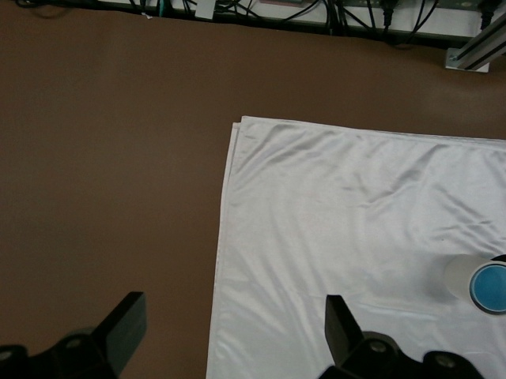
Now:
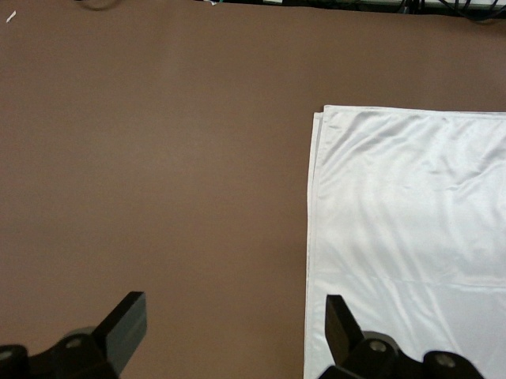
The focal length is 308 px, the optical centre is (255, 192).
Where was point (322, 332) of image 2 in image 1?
[227, 340]
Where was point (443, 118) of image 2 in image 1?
[358, 136]
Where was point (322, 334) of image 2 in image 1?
[226, 342]
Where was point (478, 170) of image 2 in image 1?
[391, 189]
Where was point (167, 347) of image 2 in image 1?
hidden
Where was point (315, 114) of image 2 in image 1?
[234, 123]
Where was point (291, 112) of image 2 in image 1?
[211, 121]
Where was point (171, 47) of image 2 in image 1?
[108, 55]
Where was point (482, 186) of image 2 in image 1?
[395, 206]
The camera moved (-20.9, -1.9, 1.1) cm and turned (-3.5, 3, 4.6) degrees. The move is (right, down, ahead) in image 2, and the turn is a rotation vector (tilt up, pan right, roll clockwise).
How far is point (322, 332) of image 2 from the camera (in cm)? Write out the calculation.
Match in image 1: (227, 340)
Lens distortion: small
Without the rotation = (227, 340) rotated by (3.5, -3, -4.6) degrees = (223, 321)
Shift in x = 223 - 322 = -99 px
Pixels from centre = 223 - 255 = -32 px
Depth = (focal length * move right - pixels from centre * move ahead) / shift = (308 * (-20.9) - (-32) * 1.1) / (-99) = (-6437.2 - (-35.2)) / (-99) = -6402 / (-99) = 64.7 cm
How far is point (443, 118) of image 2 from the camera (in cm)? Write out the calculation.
Match in image 1: (358, 136)
Lens distortion: small
Without the rotation = (358, 136) rotated by (3.5, -3, -4.6) degrees = (336, 110)
Shift in x = 336 - 443 = -107 px
Pixels from centre = 336 - 255 = 81 px
Depth = (focal length * move right - pixels from centre * move ahead) / shift = (308 * (-20.9) - 81 * 1.1) / (-107) = (-6437.2 - 89.1) / (-107) = -6526.3 / (-107) = 61.0 cm
